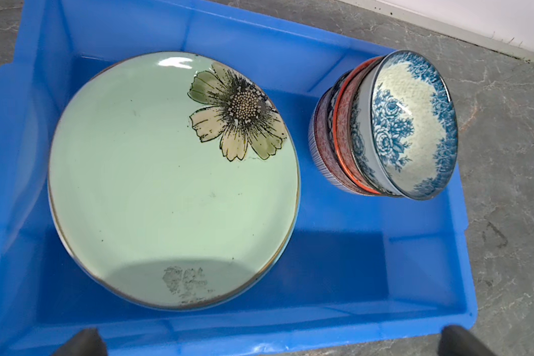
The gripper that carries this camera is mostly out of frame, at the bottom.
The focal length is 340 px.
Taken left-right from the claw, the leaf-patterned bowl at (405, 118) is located fourteen centimetres to the right.
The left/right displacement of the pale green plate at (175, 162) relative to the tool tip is seven centimetres to the left.
